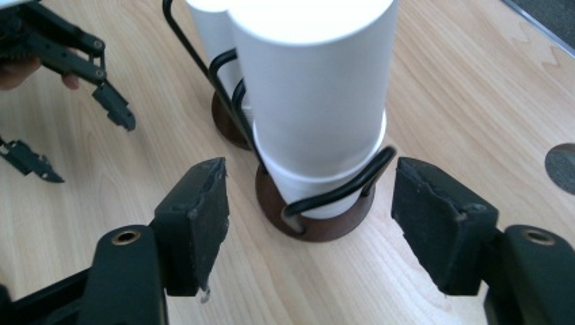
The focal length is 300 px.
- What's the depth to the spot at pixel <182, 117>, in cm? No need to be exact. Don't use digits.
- thirty-two centimetres
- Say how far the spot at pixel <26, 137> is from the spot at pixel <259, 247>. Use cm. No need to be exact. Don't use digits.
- thirty-one centimetres
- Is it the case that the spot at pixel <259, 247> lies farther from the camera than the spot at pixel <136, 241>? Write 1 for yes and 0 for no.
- 1
